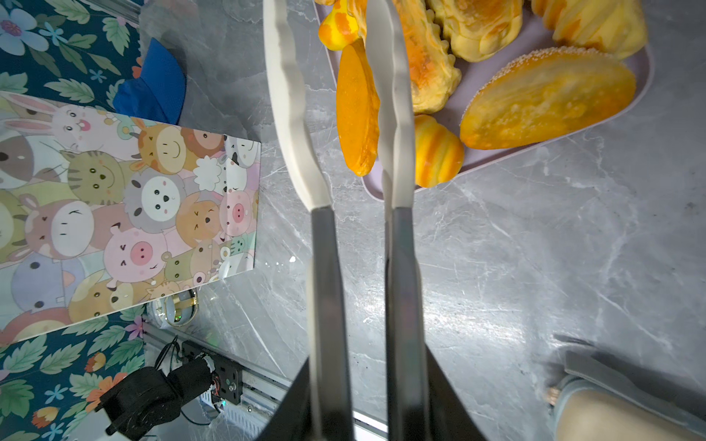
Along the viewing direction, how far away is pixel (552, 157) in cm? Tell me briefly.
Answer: 23.1 centimeters.
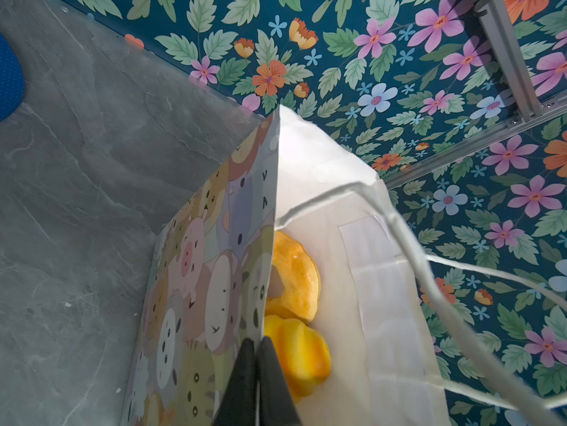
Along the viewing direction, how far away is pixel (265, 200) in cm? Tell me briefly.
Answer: 10.6 centimeters.
